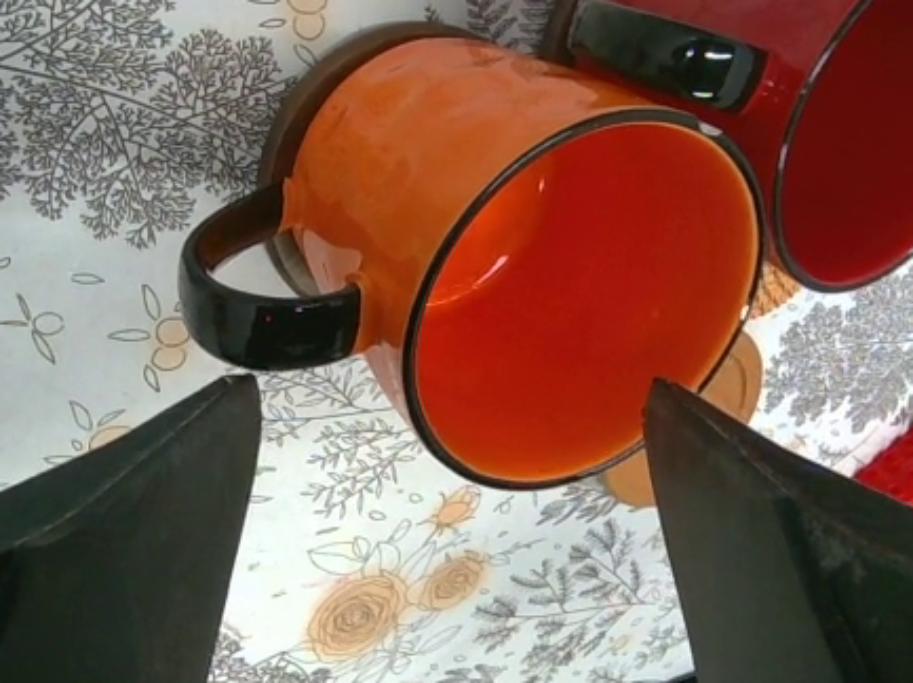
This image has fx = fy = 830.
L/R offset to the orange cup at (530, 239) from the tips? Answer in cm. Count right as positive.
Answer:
2.1
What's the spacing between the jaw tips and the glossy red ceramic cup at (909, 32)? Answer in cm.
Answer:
17.3
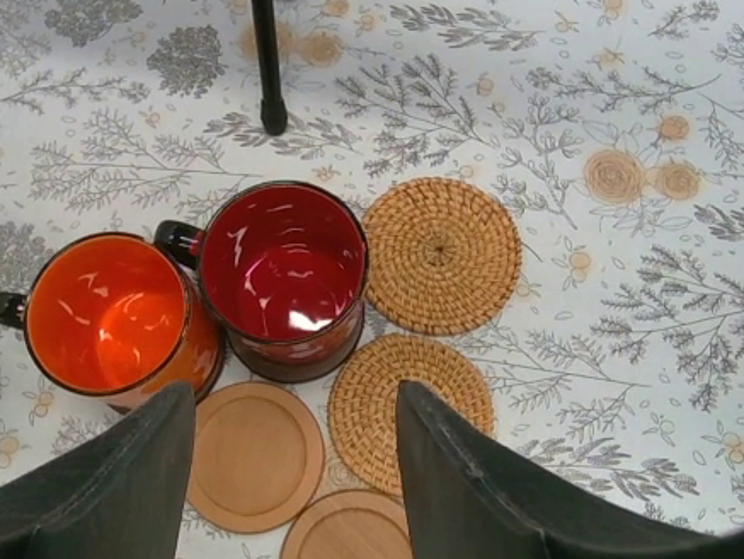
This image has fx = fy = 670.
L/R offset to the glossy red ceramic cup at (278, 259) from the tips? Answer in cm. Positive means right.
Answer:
-1.3
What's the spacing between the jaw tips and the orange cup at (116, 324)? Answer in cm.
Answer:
29.5
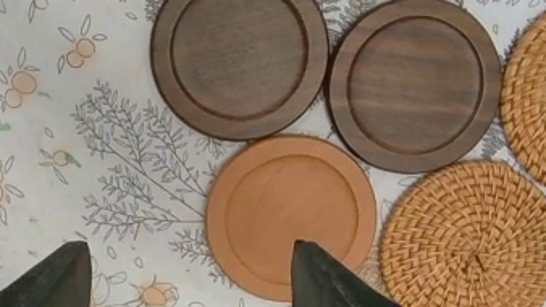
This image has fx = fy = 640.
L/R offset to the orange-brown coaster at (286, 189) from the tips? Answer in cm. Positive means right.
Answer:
4.8
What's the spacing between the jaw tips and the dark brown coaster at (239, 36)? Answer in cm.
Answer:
19.1
